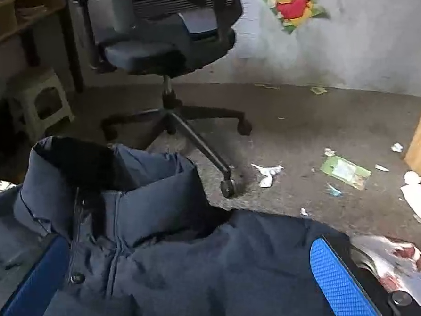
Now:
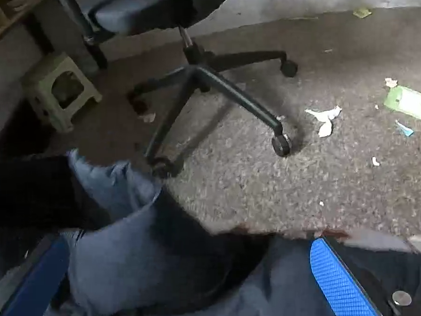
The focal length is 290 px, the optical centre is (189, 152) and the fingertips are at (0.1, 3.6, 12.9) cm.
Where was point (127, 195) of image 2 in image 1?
[175, 166]
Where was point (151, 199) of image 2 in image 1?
[189, 169]
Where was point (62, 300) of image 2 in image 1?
[98, 234]
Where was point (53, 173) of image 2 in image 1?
[101, 152]
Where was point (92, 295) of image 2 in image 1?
[126, 229]
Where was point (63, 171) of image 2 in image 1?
[111, 156]
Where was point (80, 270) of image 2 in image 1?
[120, 213]
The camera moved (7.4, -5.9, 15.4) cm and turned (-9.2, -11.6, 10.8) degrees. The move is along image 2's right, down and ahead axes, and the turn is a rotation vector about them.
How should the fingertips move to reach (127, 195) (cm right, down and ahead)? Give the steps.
Same point in image 1: (175, 166)
Lens distortion: small
Corrected for the turn = (175, 166) rotated by (9.2, 11.6, -10.8) degrees = (232, 116)
Parallax in x = 232 - 127 = 105 px
Pixels from centre = 232 - 189 = 43 px
Depth = (focal length * move right - pixels from centre * move ahead) / parallax = (290 * 7.4 - 43 * 15.4) / 105 = (2146 - 662.2) / 105 = 1483.8 / 105 = 14.1 cm
Right of the camera = (x - centre x) * depth / focal length = (127 - 189) * 14.1 / 290 = -3.0 cm
Down from the camera = (y - centre y) * depth / focal length = (195 - 152) * 14.1 / 290 = 2.1 cm
Offset = (right, down, depth) - fingertips = (-3.0, 2.1, 14.1) - (0.1, 3.6, 12.9) = (-3.1, -1.5, 1.2) cm
Is that point where the fingertips would close? no
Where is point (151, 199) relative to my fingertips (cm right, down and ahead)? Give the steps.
Same point in image 1: (189, 169)
Lens distortion: small
Corrected for the turn = (189, 169) rotated by (9.2, 11.6, -10.8) degrees = (247, 116)
Parallax in x = 247 - 151 = 96 px
Pixels from centre = 247 - 189 = 58 px
Depth = (focal length * move right - pixels from centre * move ahead) / parallax = (290 * 7.4 - 58 * 15.4) / 96 = (2146 - 893.2) / 96 = 1252.8 / 96 = 13.0 cm
Right of the camera = (x - centre x) * depth / focal length = (151 - 189) * 13.0 / 290 = -1.7 cm
Down from the camera = (y - centre y) * depth / focal length = (199 - 152) * 13.0 / 290 = 2.1 cm
Offset = (right, down, depth) - fingertips = (-1.7, 2.1, 13.0) - (0.1, 3.6, 12.9) = (-1.8, -1.5, 0.1) cm
Is that point where the fingertips would close? maybe
